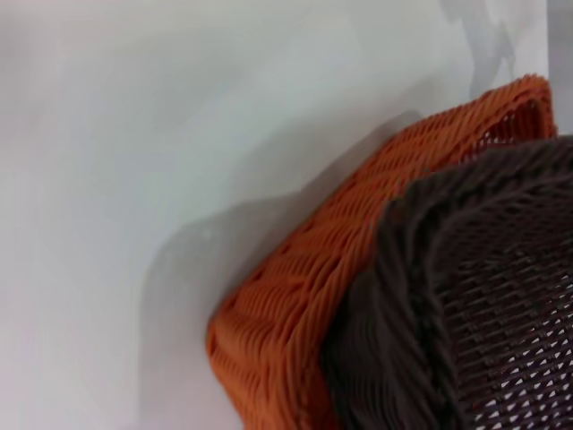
- estimated 3D distance, the point at 397,133 to the orange basket at 295,313 (centimetres): 20.5
- farther one between the point at 246,169 and the point at 109,178: point at 246,169
- camera distance the point at 437,108 minus the orange basket at 295,313 (centimetres): 20.2
- depth to the point at 419,166 (centimetres): 29.7
- straight-line distance the point at 416,47 to the point at 437,108 (centimetres): 6.1
- the point at 416,47 or the point at 199,402 in front: point at 199,402
